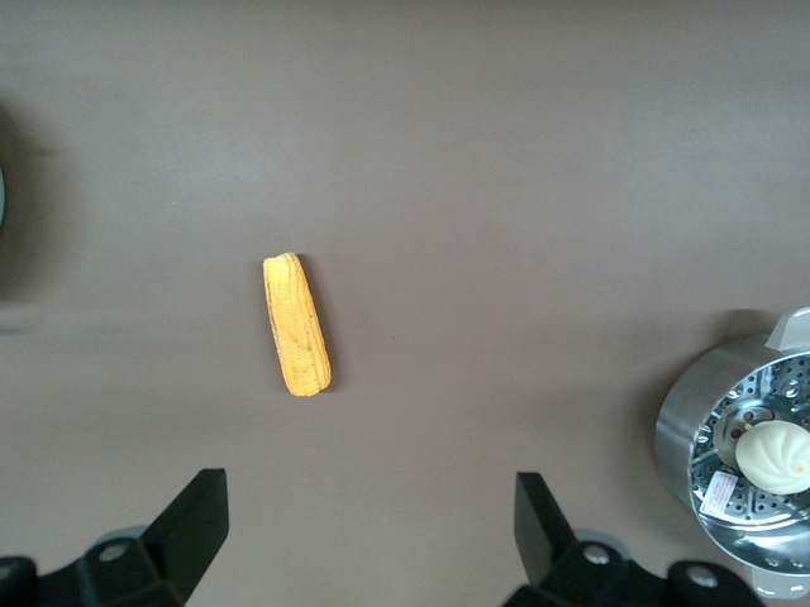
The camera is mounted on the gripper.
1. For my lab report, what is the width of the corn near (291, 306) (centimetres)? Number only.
4.7
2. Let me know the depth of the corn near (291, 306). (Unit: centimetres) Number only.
51.1
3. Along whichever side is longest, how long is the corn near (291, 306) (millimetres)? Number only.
152
